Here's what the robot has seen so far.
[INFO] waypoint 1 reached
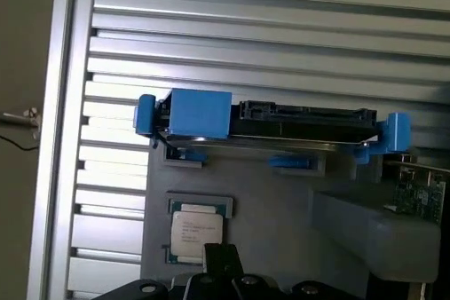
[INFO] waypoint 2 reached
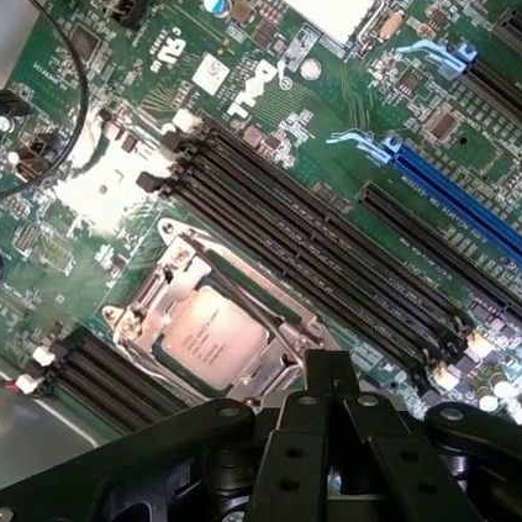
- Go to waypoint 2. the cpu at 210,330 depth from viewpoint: 8.8 in
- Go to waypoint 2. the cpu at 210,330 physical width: 1.7 in
